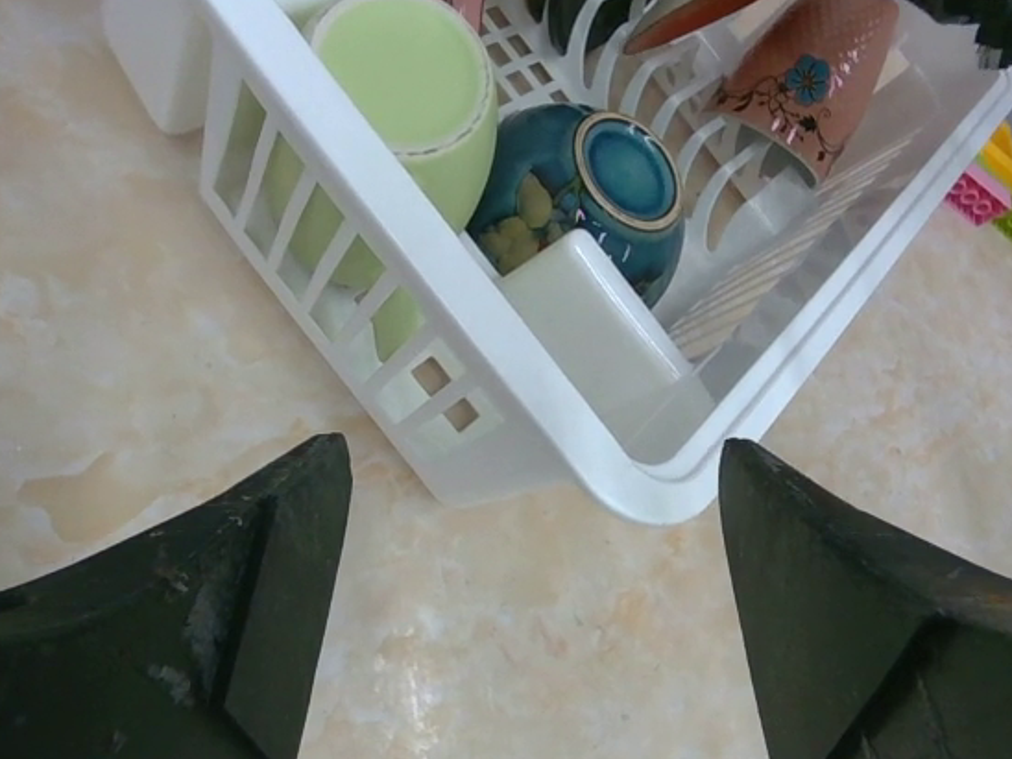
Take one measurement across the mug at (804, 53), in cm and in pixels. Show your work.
Actual span ~ 7.0 cm
Opposite edges: (770, 26), (868, 104)
Span in the image = sqrt((868 - 770)**2 + (104 - 26)**2) = 125 px
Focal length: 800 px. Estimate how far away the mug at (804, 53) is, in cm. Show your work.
Depth = focal length * actual span / span in the image = 800 * 7.0 / 125 = 44.8 cm
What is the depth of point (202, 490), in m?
0.30
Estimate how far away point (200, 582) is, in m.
0.08
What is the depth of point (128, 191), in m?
0.32
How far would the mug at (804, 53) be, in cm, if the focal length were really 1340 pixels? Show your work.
Depth = focal length * actual span / span in the image = 1340 * 7.0 / 125 = 75.0 cm
